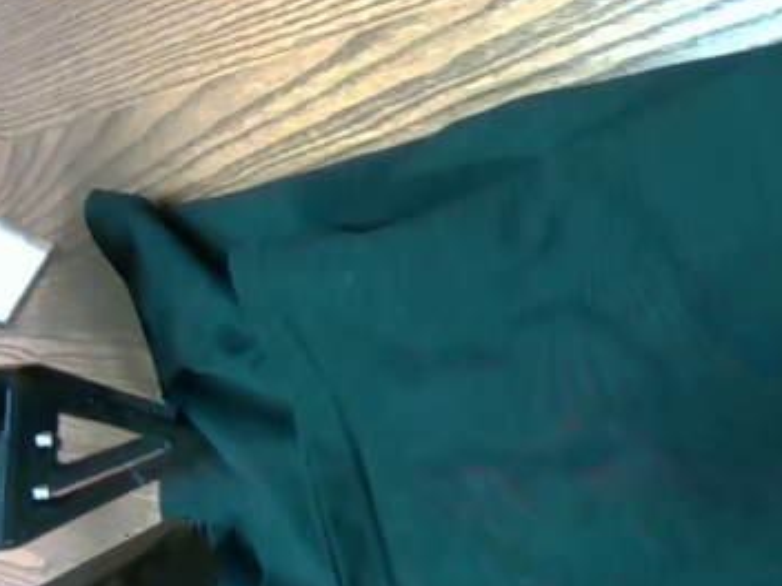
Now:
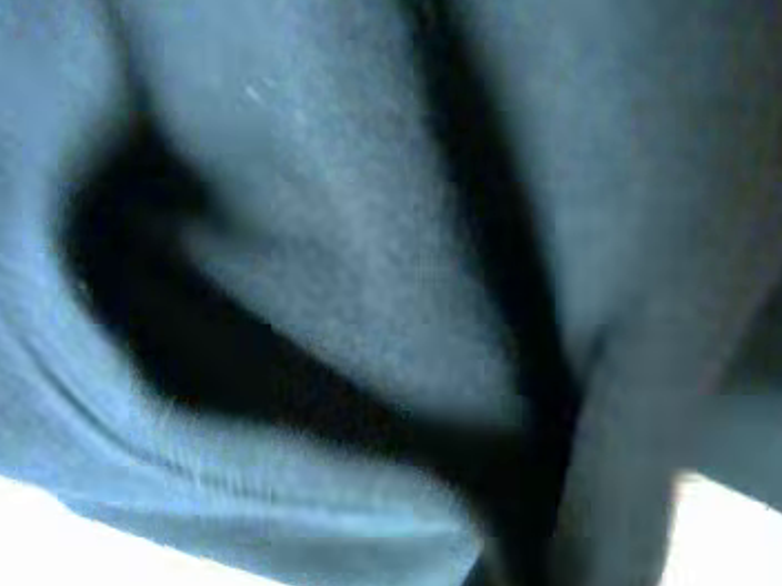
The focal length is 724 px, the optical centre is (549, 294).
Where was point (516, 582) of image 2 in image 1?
on the gripper
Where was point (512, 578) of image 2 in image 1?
on the gripper
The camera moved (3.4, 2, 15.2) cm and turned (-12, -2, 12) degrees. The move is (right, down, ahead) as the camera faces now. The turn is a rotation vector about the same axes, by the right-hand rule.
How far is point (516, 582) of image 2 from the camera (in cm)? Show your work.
Same point in image 1: it moves with the camera, so can't triangulate
Depth ≈ 7.6 cm
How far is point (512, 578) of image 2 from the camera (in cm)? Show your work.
Same point in image 1: it moves with the camera, so can't triangulate
Depth ≈ 7.5 cm
